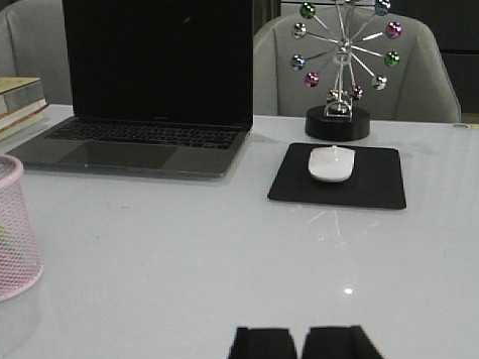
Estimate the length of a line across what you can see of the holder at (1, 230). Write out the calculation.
Actual span ≈ 12.1 cm
Opposite edges: (7, 154), (7, 298)
Span in pixels = 298 - 154 = 144 px
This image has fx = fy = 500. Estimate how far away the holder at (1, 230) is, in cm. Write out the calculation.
Depth = focal length * actual span / span in pixels = 500 * 12.1 / 144 = 42.0 cm
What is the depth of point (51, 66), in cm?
116.8
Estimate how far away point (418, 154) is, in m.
0.731
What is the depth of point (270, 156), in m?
0.715
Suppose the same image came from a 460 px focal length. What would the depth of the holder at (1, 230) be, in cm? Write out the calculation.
Depth = focal length * actual span / span in pixels = 460 * 12.1 / 144 = 38.7 cm
